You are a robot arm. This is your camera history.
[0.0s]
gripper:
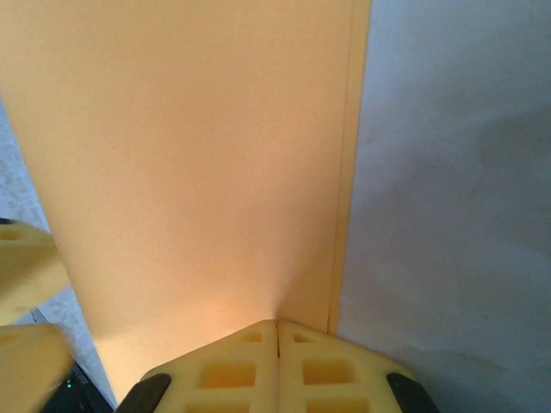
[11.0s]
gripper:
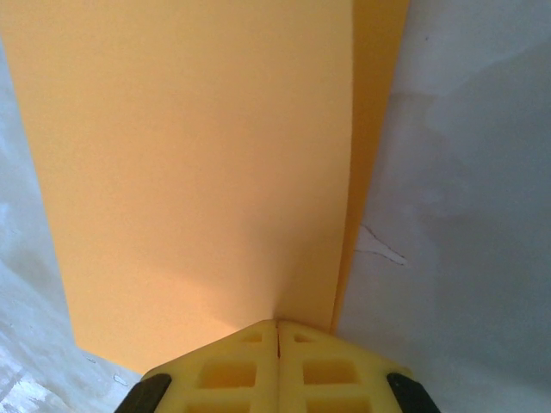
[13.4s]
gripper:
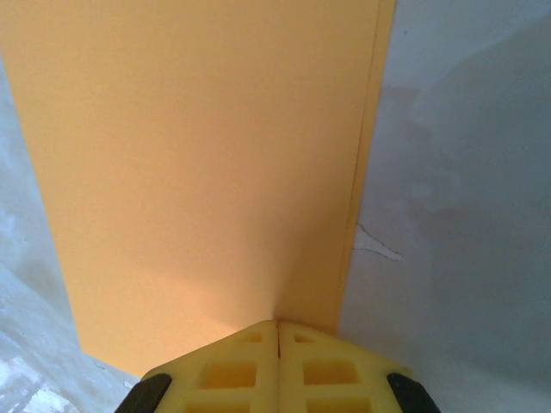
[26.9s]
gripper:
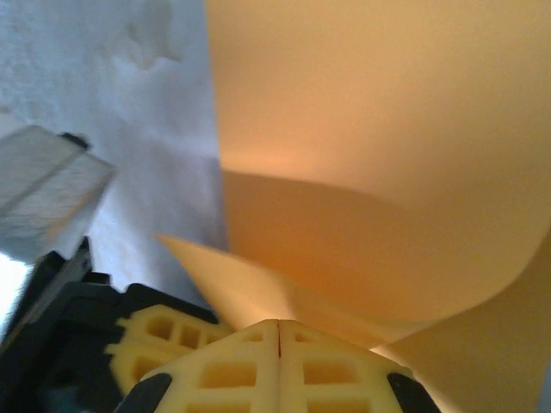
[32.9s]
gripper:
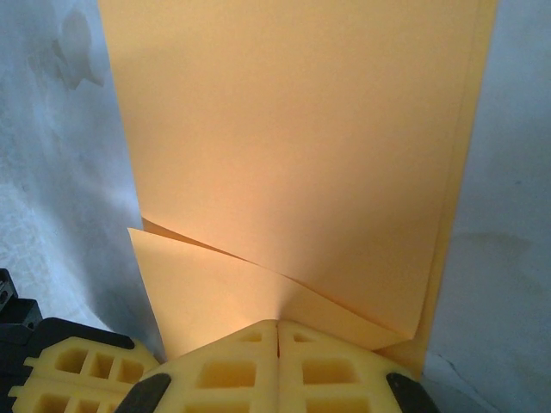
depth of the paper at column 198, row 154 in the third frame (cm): 8.0
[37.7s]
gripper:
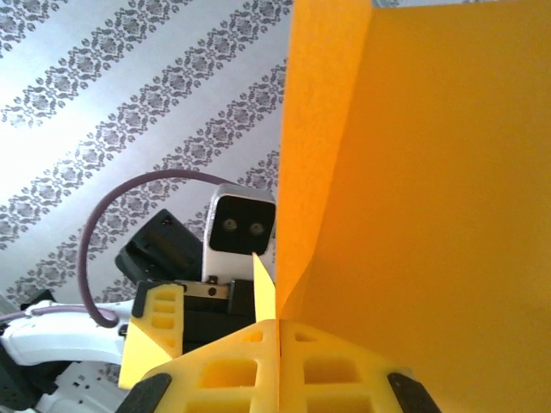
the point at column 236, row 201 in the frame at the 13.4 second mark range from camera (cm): 8.0
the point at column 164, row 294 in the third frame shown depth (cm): 10.6
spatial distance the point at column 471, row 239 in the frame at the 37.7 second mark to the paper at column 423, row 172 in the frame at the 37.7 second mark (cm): 4.2
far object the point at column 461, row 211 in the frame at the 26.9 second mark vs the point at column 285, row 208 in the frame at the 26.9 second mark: point at column 285, row 208 in the frame at the 26.9 second mark
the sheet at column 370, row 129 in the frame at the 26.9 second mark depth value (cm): 8.0
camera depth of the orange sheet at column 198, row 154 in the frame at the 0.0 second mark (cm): 8.3
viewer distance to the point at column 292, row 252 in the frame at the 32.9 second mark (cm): 8.2
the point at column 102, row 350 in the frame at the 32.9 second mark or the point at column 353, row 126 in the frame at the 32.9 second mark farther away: point at column 102, row 350 in the frame at the 32.9 second mark
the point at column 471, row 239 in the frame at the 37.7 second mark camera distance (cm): 17.4
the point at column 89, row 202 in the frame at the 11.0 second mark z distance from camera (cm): 10.0
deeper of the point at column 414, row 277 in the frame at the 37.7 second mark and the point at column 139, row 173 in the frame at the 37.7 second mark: point at column 139, row 173 in the frame at the 37.7 second mark
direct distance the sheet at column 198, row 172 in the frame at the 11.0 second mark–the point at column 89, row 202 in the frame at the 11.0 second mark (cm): 4.4
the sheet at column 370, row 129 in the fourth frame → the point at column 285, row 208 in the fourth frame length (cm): 3.8
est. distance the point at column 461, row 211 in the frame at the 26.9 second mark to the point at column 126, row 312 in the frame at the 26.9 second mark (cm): 11.4
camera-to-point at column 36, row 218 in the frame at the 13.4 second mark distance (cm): 11.9
